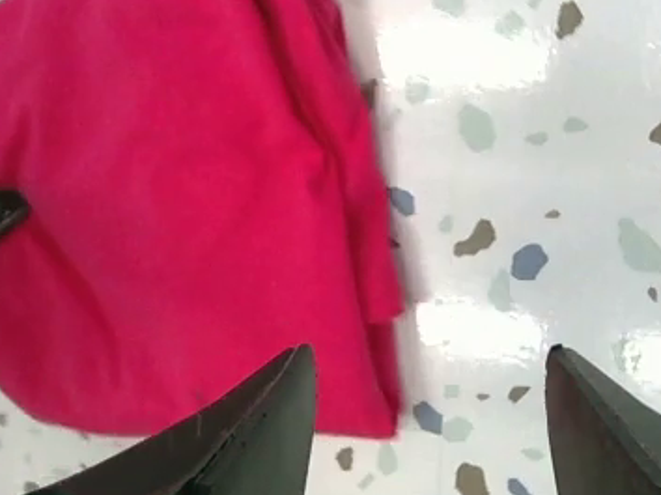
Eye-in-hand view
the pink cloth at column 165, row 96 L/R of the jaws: Left.
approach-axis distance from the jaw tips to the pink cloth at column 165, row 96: 16.0 centimetres.
